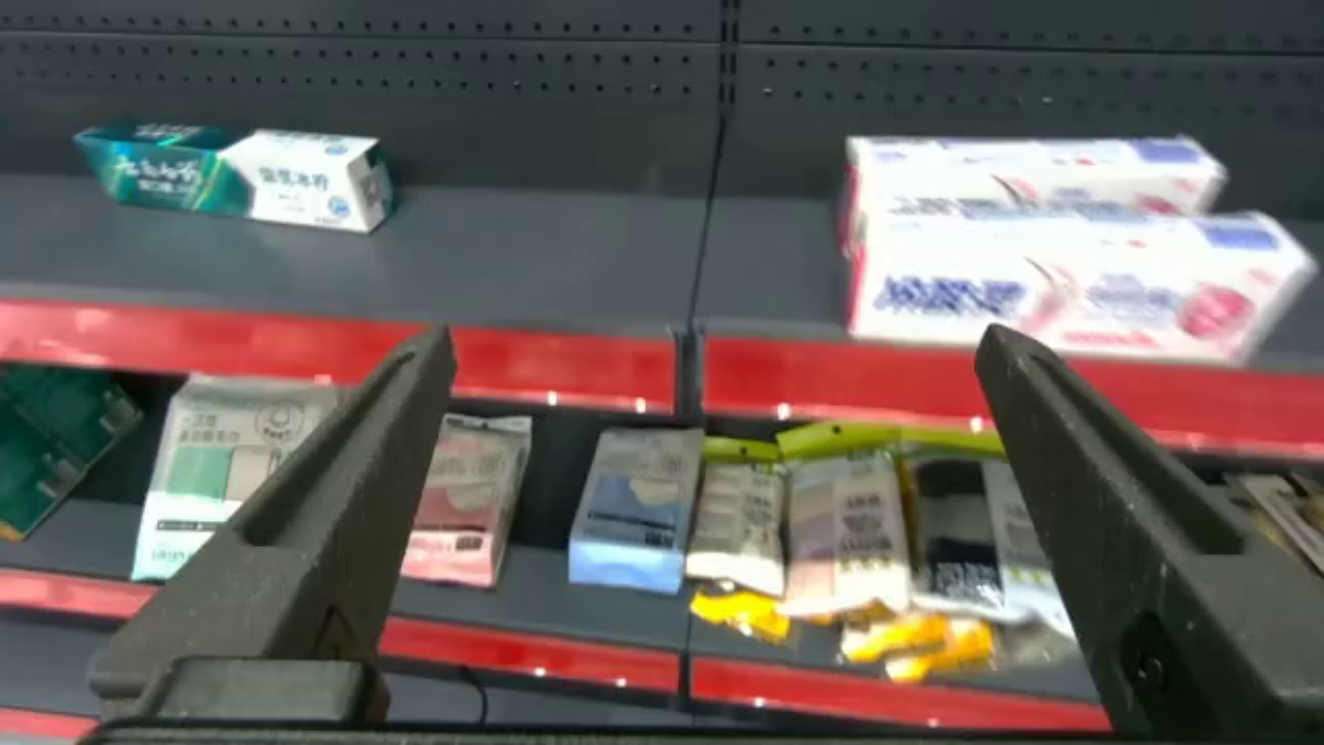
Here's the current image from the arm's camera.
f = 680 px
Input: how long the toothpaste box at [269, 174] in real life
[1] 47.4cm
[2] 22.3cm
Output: [2] 22.3cm
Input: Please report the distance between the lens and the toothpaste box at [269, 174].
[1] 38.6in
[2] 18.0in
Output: [2] 18.0in
